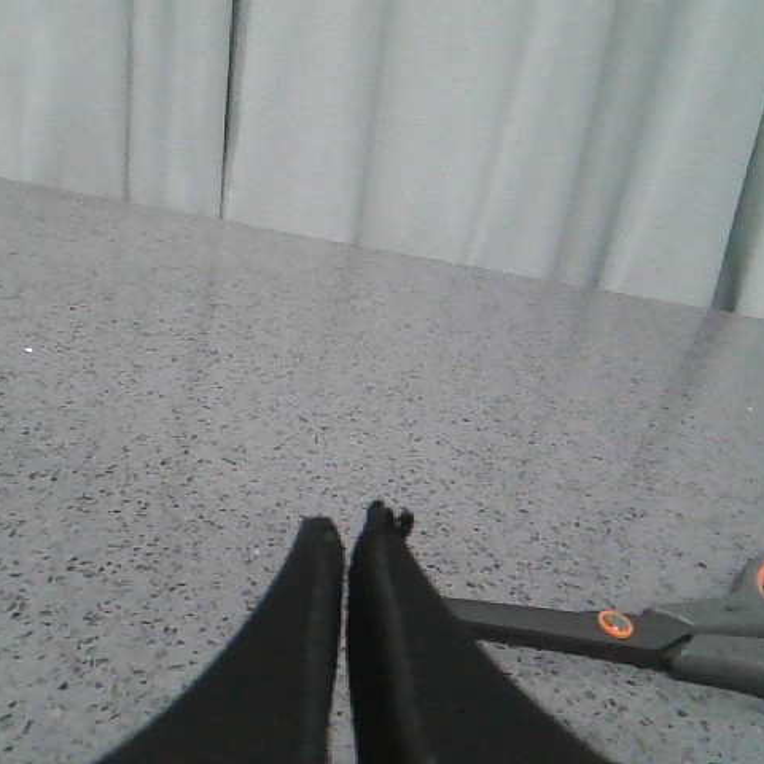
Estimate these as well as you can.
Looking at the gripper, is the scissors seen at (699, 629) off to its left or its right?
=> right
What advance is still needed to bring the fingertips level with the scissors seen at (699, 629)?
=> about 10.3 centimeters
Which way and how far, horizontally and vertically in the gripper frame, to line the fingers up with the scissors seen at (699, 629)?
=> 11.1 centimeters right and 9.7 centimeters down
